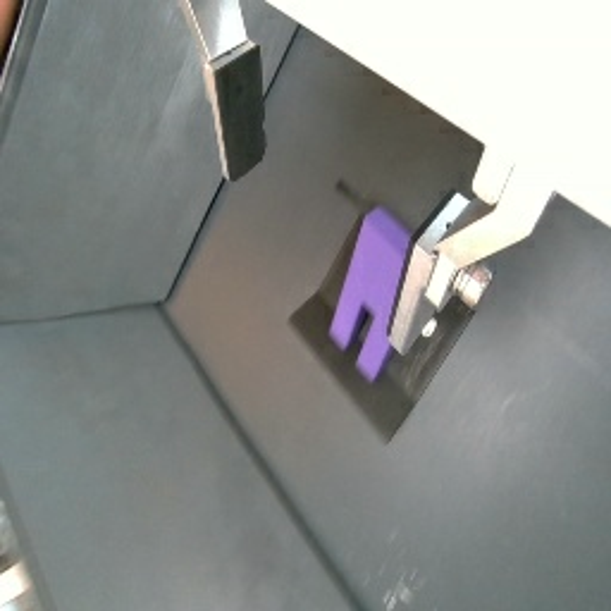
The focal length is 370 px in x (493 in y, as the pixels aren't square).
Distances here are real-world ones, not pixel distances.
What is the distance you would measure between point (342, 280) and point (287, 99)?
0.522 ft

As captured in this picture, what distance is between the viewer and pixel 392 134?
0.340m

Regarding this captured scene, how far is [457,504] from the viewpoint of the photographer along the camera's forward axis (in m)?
0.310

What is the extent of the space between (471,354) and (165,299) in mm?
349

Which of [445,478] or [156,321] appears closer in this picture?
[445,478]

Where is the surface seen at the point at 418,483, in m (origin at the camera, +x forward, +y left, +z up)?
(0.324, -0.105, -0.117)

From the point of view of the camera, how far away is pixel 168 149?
401mm

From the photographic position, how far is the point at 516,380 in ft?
0.959

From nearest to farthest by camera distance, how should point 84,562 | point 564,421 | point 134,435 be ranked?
point 564,421
point 84,562
point 134,435

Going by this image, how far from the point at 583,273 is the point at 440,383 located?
12.1 centimetres

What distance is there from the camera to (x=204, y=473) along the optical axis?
380 millimetres

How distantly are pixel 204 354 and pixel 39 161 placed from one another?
23.1cm

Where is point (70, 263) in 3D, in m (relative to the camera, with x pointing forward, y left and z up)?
(0.427, 0.264, 0.036)

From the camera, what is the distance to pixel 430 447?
0.320m

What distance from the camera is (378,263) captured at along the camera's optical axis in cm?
27.2

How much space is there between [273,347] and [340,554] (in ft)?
0.543

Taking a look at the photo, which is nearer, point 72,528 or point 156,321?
point 72,528

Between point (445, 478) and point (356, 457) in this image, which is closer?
point (445, 478)

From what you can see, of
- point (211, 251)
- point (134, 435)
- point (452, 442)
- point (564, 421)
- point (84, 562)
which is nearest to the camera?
point (564, 421)

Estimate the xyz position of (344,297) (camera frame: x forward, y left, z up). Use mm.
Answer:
(309, -38, 5)

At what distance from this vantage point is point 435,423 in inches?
12.55

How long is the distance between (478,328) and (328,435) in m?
0.156

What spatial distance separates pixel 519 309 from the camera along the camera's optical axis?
0.293m
